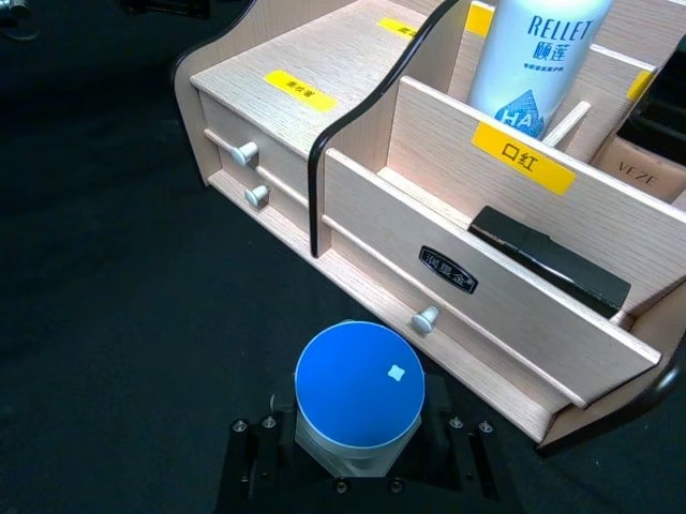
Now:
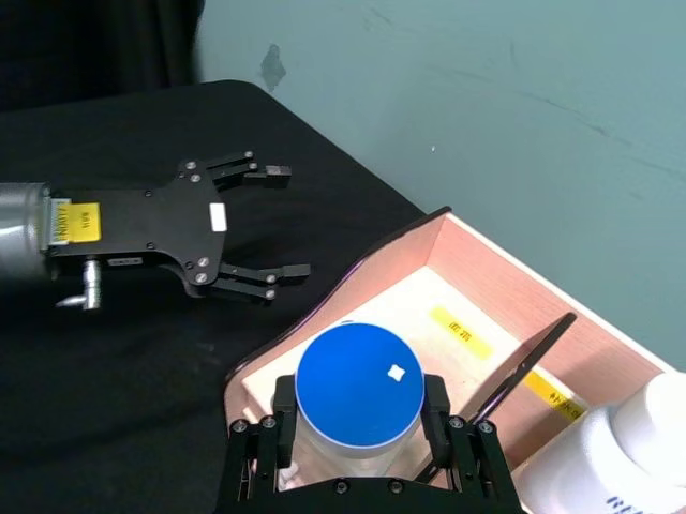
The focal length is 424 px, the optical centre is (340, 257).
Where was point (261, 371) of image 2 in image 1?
[208, 69]
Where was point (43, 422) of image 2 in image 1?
[23, 187]
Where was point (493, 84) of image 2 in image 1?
out of view
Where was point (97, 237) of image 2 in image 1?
out of view
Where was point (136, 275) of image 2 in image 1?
[94, 79]
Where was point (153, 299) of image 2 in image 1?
[114, 94]
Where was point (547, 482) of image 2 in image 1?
[484, 71]
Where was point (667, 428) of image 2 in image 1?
out of view
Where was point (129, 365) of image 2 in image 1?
[98, 142]
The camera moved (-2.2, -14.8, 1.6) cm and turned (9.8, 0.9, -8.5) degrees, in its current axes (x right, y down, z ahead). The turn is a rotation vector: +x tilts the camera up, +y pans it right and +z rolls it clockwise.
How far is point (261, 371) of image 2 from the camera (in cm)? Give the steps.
Same point in image 1: (208, 69)
Lens distortion: small
With the camera's turn undone = (208, 69) rotated by (-9.8, -0.9, 8.5) degrees = (231, 133)
Parallax in y = 133 - 371 = -238 px
Pixels from centre = 133 - 257 = -124 px
Depth = (focal length * move down - pixels from centre * move ahead) / parallax = (424 * (-14.8) - (-124) * 1.6) / (-238) = (-6275.2 - (-198.4)) / (-238) = -6076.8 / (-238) = 25.5 cm
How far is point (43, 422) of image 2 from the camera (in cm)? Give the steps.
Same point in image 1: (23, 187)
Lens distortion: small
With the camera's turn undone = (23, 187) rotated by (-9.8, -0.9, 8.5) degrees = (28, 214)
Parallax in y = 214 - 422 = -208 px
Pixels from centre = 214 - 257 = -43 px
Depth = (focal length * move down - pixels from centre * move ahead) / parallax = (424 * (-14.8) - (-43) * 1.6) / (-208) = (-6275.2 - (-68.8)) / (-208) = -6206.4 / (-208) = 29.8 cm
